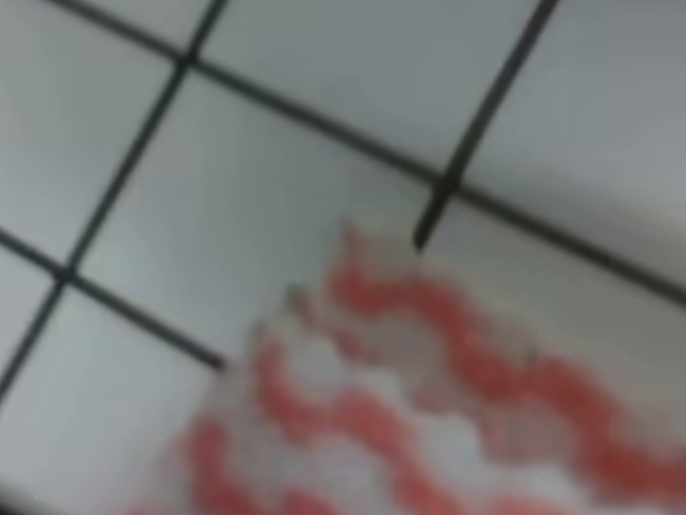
Input: What's the z-distance of pixel (104, 408) from the camera?
Output: 20.7 centimeters
Input: For the log: distance between pixel (347, 239) and pixel (104, 408)?
Output: 4.5 centimeters
Input: 8.2 centimeters — is pixel (651, 253) closer than that to the camera? True or false?
Output: false
Input: How far is pixel (475, 30) to pixel (651, 253)?
Output: 4.2 centimeters
Input: How distant is pixel (340, 455) from pixel (637, 111)?
Output: 6.4 centimeters
